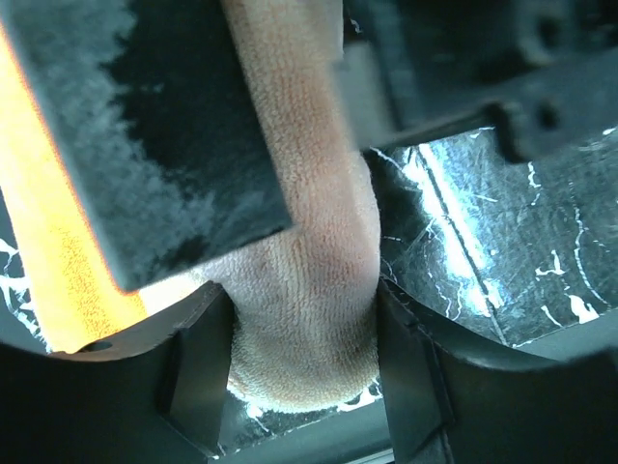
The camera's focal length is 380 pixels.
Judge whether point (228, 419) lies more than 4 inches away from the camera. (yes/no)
Yes
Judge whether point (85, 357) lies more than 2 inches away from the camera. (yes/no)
Yes
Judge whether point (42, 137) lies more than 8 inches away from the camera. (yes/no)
No
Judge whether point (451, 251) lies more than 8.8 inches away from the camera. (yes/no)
No
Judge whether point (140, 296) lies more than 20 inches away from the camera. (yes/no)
No
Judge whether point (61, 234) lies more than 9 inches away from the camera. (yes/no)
No
